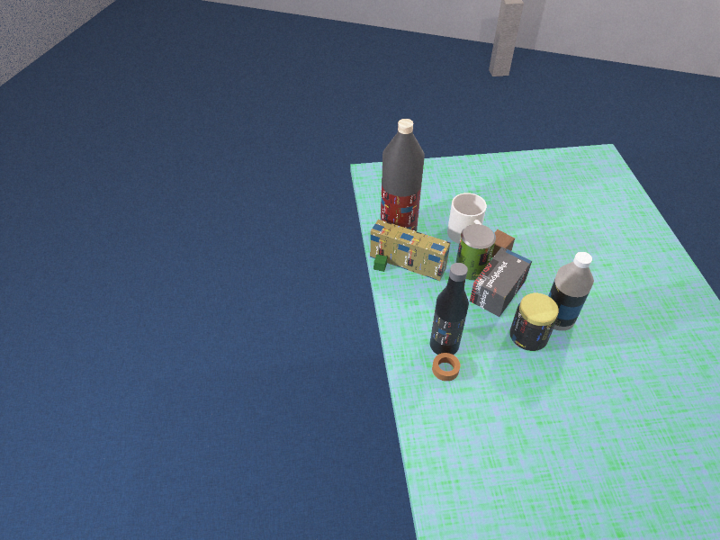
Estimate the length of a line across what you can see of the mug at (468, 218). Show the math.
Real span ≈ 7.5 cm
Edge pixels: (450, 215), (482, 222)
Apparent span = √((482 − 450)² + (222 − 215)²) = 33 px
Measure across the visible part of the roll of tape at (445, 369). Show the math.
Real span ≈ 5.7 cm
Edge pixels: (445, 353), (445, 381)
Apparent span = 381 − 353 = 28 px
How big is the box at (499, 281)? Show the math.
Real span ≈ 14.0 cm
Edge pixels: (481, 307), (518, 255)
Apparent span = √((518 − 481)² + (307 − 255)²) = 64 px
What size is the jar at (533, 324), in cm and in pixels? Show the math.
Real span ≈ 11.6 cm
Edge pixels: (525, 349), (543, 295)
Apparent span = √((543 − 525)² + (349 − 295)²) = 57 px
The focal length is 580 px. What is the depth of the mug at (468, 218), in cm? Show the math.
Depth = focal length × real span / apparent span = 580 × 7.5 / 33 = 131.8 cm
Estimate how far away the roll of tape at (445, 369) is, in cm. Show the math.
Depth = focal length × real span / apparent span = 580 × 5.7 / 28 = 118.1 cm
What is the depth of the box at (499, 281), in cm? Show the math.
Depth = focal length × real span / apparent span = 580 × 14.0 / 64 = 126.9 cm
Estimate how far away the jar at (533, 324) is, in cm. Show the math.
Depth = focal length × real span / apparent span = 580 × 11.6 / 57 = 118.0 cm
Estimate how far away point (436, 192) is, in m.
1.50
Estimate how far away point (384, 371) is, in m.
2.04
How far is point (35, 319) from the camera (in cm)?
219.4
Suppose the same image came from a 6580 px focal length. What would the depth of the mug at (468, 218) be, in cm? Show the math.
Depth = focal length × real span / apparent span = 6580 × 7.5 / 33 = 1495.5 cm
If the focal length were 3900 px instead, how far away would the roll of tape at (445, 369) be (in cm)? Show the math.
Depth = focal length × real span / apparent span = 3900 × 5.7 / 28 = 793.9 cm
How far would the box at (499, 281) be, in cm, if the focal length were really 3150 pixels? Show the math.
Depth = focal length × real span / apparent span = 3150 × 14.0 / 64 = 689.1 cm
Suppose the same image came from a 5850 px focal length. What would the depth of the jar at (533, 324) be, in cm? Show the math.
Depth = focal length × real span / apparent span = 5850 × 11.6 / 57 = 1190.5 cm
